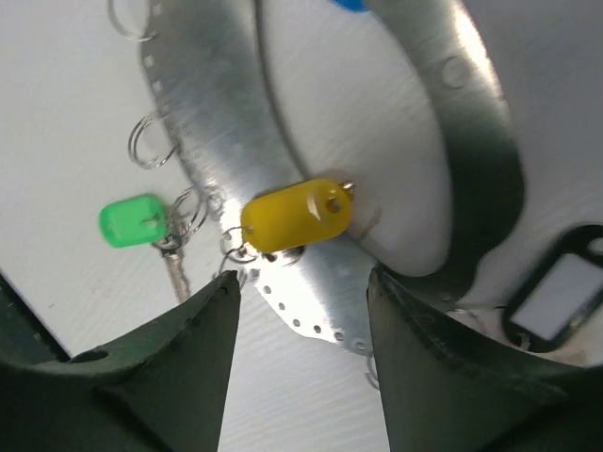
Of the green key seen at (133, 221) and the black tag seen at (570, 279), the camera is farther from the green key.
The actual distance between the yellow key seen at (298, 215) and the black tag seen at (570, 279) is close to 9 cm.
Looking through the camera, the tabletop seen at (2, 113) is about 22 cm away.
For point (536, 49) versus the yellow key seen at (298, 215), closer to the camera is point (536, 49).
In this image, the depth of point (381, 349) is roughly 12 cm.
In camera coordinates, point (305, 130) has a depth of 15 cm.
